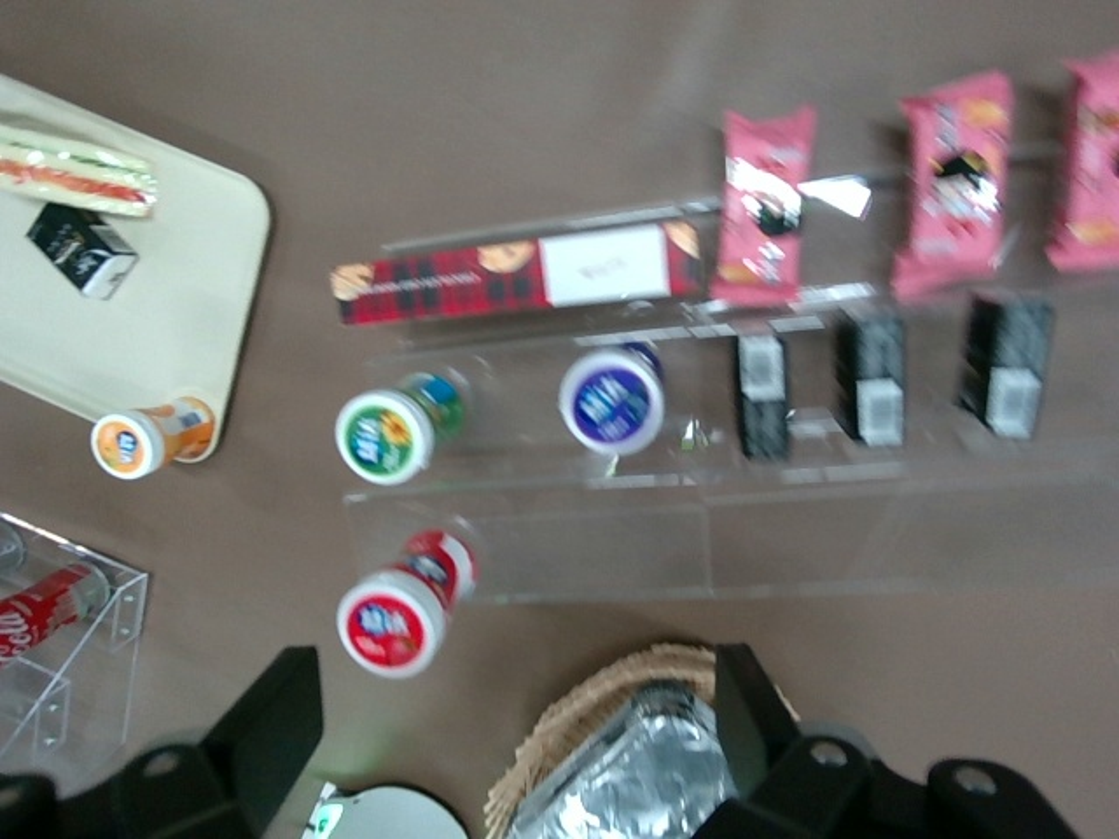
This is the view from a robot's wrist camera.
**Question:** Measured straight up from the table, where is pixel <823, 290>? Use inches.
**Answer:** 0.0 inches

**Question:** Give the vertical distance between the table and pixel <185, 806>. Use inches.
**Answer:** 18.6 inches

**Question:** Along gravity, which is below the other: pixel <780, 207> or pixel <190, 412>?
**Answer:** Pixel <190, 412>

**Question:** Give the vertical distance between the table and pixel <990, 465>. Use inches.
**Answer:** 0.0 inches

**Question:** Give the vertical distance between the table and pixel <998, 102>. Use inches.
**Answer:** 2.6 inches

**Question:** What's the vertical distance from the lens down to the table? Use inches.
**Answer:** 21.0 inches

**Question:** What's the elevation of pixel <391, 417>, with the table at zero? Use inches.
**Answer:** 6.8 inches

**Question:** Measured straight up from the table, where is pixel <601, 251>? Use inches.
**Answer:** 4.5 inches

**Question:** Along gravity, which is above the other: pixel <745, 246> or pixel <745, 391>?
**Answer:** Pixel <745, 391>

